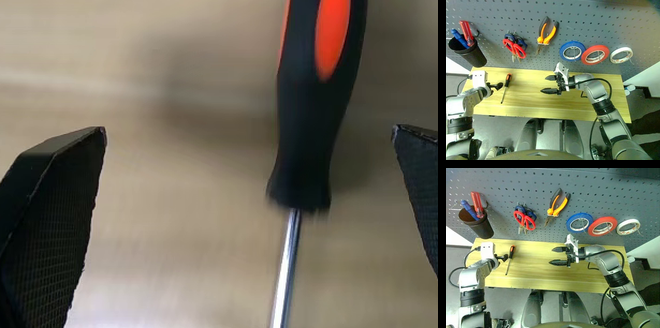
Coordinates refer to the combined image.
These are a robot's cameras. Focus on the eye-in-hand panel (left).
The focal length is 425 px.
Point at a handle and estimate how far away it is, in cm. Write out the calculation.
Pixel: (318, 90)
Edge pixels: (279, 64), (356, 75)
Size in the image = √((356 − 279)² + (75 − 64)²) = 78 px
Actual size ≈ 2.3 cm
Distance from the camera = focal length × actual size / size in the image = 425 × 2.3 / 78 = 12.5 cm
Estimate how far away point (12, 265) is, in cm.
6.1
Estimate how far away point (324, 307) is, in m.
0.124
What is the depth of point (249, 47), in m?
0.139
